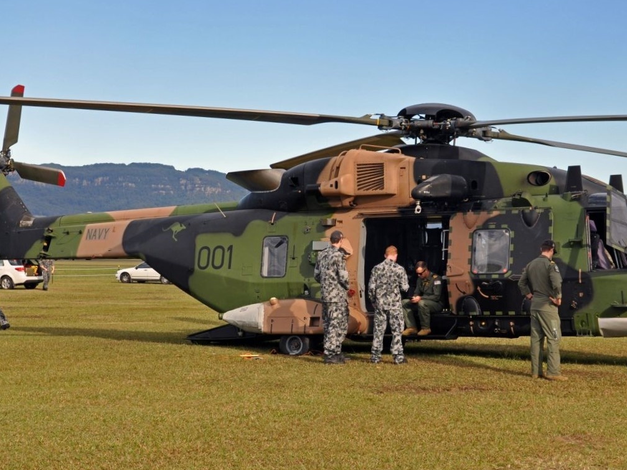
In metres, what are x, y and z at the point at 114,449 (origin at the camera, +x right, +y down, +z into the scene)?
(-1.68, 1.81, 7.50)

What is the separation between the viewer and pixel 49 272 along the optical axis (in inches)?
1670

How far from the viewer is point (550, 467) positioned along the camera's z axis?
688 cm

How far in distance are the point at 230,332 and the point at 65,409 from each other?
704cm

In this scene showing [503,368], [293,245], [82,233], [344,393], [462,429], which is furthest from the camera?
[82,233]

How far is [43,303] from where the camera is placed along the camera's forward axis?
31.3 m

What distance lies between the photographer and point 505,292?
13.5 m

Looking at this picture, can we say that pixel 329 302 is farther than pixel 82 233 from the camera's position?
No

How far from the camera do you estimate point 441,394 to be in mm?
10443

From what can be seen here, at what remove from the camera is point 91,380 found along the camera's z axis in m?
11.6

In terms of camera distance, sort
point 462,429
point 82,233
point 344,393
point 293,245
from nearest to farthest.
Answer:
point 462,429 < point 344,393 < point 293,245 < point 82,233

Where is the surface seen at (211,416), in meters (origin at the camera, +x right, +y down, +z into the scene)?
(-1.03, 1.84, 8.99)

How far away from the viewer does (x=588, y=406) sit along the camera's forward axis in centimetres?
955

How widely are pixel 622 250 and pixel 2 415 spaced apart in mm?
8613

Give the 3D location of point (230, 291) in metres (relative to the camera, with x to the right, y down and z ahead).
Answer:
(-1.52, 1.03, 16.17)

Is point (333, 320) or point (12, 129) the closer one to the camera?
point (333, 320)

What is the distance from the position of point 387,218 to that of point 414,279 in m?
1.14

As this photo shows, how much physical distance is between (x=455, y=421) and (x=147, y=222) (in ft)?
33.2

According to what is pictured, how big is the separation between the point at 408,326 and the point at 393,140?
322cm

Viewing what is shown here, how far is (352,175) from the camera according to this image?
14.6m

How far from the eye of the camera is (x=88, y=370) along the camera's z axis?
12606 mm

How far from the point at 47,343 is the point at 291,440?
9814 millimetres

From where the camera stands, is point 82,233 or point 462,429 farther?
point 82,233
